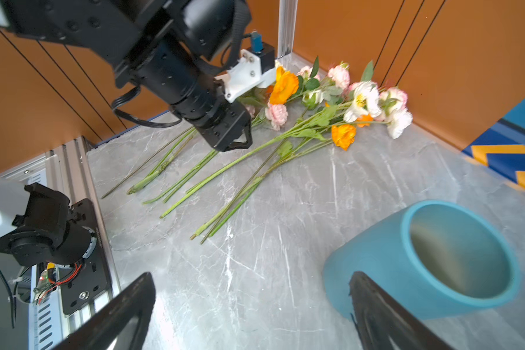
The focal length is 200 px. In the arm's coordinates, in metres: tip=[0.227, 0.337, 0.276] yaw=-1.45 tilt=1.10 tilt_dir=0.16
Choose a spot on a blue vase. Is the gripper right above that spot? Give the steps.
Blue vase: pixel (433, 253)
Going straight down, the gripper lands at: (262, 308)
Offset right in the picture ≈ 0.166 m
Offset up in the picture ≈ 0.033 m
Picture right, in the arm's axes = (cos(yaw), sin(yaw)) = (cos(-1.45), sin(-1.45)) = (0.121, -0.993)
Picture up, in the arm's axes = (-sin(yaw), cos(yaw)) = (0.993, 0.121)
Move = offset right × picture right + offset up × picture up = 0.166 × (0.121, -0.993) + 0.033 × (0.993, 0.121) = (0.053, -0.161) m
Goal = tip + move = (0.227, 0.337) + (0.053, -0.161) = (0.280, 0.176) m
Length of the move = √(0.053² + (-0.161)²) = 0.169 m
Lined up (within 0.02 m)? 0.169 ≥ 0.02, so no
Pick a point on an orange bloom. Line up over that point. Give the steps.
Orange bloom: pixel (344, 133)
Going straight down, the gripper lands at: (262, 308)
Offset right in the picture ≈ 0.195 m
Offset up in the picture ≈ 0.307 m
Picture right, in the arm's axes = (cos(yaw), sin(yaw)) = (cos(-1.45), sin(-1.45)) = (0.121, -0.993)
Picture up, in the arm's axes = (-sin(yaw), cos(yaw)) = (0.993, 0.121)
Move = offset right × picture right + offset up × picture up = 0.195 × (0.121, -0.993) + 0.307 × (0.993, 0.121) = (0.328, -0.156) m
Goal = tip + move = (0.227, 0.337) + (0.328, -0.156) = (0.555, 0.181) m
Length of the move = √(0.328² + (-0.156)²) = 0.363 m
Already lined up (within 0.02 m)? 0.363 ≥ 0.02, so no
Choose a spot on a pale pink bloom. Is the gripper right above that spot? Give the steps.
Pale pink bloom: pixel (275, 112)
Going straight down, the gripper lands at: (262, 308)
Offset right in the picture ≈ 0.046 m
Offset up in the picture ≈ 0.373 m
Picture right, in the arm's axes = (cos(yaw), sin(yaw)) = (cos(-1.45), sin(-1.45)) = (0.121, -0.993)
Picture up, in the arm's axes = (-sin(yaw), cos(yaw)) = (0.993, 0.121)
Move = offset right × picture right + offset up × picture up = 0.046 × (0.121, -0.993) + 0.373 × (0.993, 0.121) = (0.376, -0.001) m
Goal = tip + move = (0.227, 0.337) + (0.376, -0.001) = (0.603, 0.336) m
Length of the move = √(0.376² + (-0.001)²) = 0.376 m
Lined up (within 0.02 m)? 0.376 ≥ 0.02, so no
